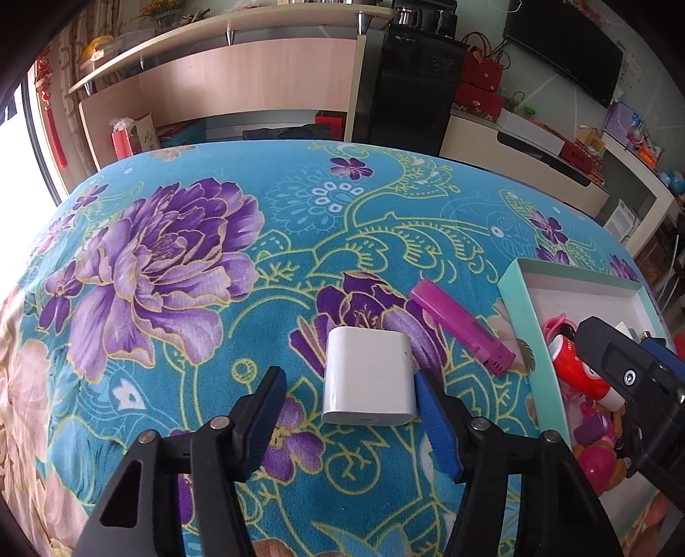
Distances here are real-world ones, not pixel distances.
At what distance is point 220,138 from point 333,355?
5.653 feet

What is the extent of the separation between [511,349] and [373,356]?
0.105 metres

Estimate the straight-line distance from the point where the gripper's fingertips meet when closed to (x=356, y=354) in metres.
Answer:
0.016

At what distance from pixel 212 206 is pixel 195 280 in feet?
0.278

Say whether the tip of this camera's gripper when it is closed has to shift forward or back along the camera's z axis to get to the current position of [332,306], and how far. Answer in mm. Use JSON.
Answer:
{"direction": "forward", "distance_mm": 28}

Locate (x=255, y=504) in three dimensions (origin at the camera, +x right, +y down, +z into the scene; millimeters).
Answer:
(-42, 93, 89)

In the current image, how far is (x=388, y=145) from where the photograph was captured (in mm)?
1030

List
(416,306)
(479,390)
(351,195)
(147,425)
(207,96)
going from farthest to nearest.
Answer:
(207,96) → (351,195) → (416,306) → (479,390) → (147,425)

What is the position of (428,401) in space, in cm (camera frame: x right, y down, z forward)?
(3.3, 4.0, 9.8)

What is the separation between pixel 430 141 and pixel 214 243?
1.168 metres

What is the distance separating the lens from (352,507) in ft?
0.310

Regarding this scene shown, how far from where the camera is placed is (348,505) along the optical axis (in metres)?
0.095

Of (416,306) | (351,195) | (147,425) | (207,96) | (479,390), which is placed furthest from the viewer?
(207,96)

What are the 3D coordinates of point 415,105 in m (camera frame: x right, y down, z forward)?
(0.290, -0.832, 0.858)

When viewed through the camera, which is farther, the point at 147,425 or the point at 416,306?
the point at 416,306

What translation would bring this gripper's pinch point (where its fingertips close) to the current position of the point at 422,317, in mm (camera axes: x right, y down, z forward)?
(48, -25, 32)

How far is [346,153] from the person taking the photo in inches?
10.27

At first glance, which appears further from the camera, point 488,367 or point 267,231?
point 267,231

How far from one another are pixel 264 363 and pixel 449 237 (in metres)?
0.172

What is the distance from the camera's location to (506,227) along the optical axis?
227mm

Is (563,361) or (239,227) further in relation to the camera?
(239,227)

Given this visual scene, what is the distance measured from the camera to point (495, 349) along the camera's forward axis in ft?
0.460

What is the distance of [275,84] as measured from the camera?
901 millimetres

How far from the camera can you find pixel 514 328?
160 millimetres

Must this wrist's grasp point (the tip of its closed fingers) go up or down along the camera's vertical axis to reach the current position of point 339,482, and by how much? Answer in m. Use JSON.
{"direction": "down", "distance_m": 0.049}

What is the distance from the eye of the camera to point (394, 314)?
161 mm

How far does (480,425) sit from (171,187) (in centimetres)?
32.1
